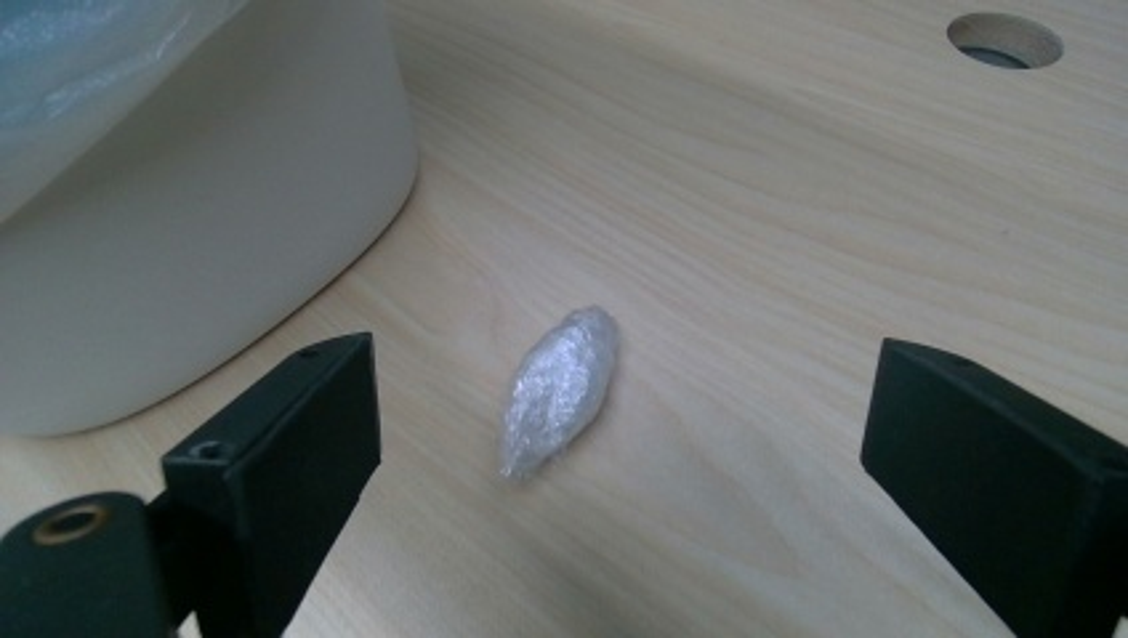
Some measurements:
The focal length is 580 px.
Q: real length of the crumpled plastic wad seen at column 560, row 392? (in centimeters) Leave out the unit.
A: 5.7
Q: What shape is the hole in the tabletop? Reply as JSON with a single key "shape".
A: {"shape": "round"}
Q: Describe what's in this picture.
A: A wad of clear, shiny crumpled plastic lies on a light wood tabletop between two black gripper jaws, with a pale bin-like container with a plastic liner at the upper left.
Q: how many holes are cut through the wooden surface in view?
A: just one
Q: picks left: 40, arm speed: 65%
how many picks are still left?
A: There are 40 picks left.
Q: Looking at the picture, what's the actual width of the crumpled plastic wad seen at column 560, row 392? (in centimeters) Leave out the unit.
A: 2.5
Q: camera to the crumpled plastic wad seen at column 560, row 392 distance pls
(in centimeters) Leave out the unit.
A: 16.4
